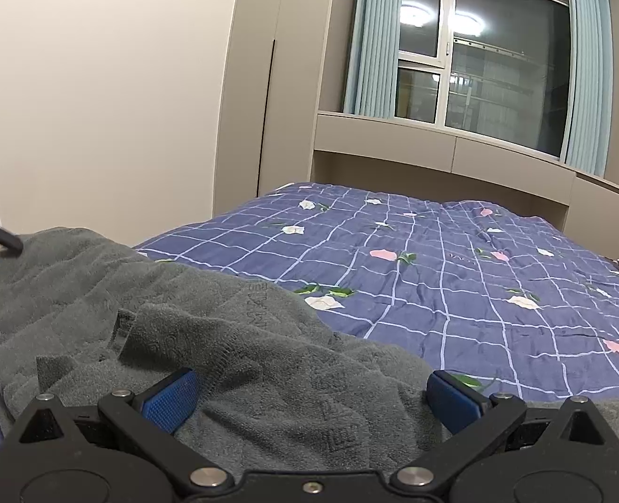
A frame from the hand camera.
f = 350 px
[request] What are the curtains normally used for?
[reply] They are used to cover a window for privacy and to block light.
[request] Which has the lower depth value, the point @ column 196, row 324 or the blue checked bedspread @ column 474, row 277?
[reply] The point @ column 196, row 324.
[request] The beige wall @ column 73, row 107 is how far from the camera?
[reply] 890 mm.
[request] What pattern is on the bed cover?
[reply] It has a grid of pale lines with scattered flowers and green leaves.
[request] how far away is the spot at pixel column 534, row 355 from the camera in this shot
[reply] 279 mm.
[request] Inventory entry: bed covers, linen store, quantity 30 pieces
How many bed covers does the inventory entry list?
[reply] 30 pieces
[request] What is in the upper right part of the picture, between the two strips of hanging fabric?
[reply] It is a window with a pale frame.
